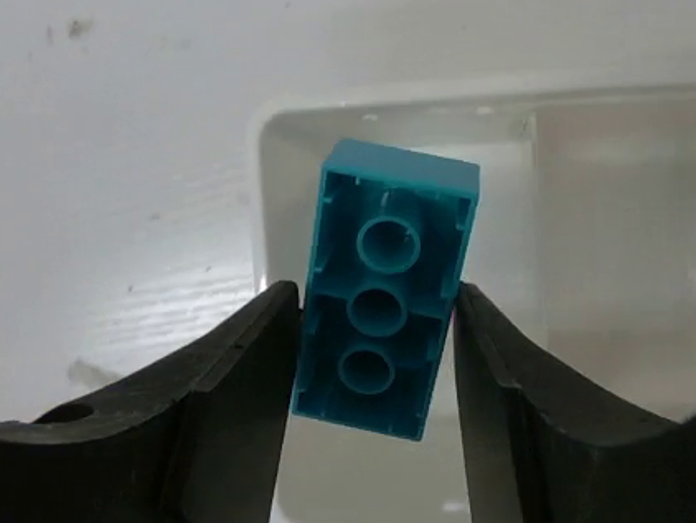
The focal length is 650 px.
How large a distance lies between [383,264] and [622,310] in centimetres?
18.0

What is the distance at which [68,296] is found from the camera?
32.1 centimetres

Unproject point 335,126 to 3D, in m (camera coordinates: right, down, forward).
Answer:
(-0.004, -0.046, 0.220)

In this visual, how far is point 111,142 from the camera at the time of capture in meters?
0.31

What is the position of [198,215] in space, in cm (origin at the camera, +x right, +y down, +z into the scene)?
(-6.9, -2.2, 30.6)

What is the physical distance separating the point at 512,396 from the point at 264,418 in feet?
0.15

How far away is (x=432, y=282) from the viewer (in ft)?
0.45

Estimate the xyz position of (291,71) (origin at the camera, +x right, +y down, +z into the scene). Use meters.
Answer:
(-0.026, -0.086, 0.292)

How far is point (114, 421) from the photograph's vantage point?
74 millimetres

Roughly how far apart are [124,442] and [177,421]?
0.062 feet

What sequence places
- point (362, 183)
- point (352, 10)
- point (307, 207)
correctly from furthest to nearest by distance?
point (352, 10)
point (307, 207)
point (362, 183)

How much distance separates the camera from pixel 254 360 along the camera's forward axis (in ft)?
0.35

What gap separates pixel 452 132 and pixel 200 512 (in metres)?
0.23

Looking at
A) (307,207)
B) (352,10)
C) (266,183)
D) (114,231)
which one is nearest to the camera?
(266,183)

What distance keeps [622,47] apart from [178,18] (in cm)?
20.1

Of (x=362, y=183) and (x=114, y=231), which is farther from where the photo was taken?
(x=114, y=231)

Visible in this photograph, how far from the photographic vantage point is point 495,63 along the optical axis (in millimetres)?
273

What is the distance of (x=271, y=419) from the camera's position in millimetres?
116

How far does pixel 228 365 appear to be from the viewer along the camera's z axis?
0.10 m

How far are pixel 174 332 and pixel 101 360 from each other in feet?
0.13

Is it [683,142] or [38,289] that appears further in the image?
[38,289]

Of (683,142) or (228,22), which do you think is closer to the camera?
(683,142)

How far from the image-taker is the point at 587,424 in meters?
0.07
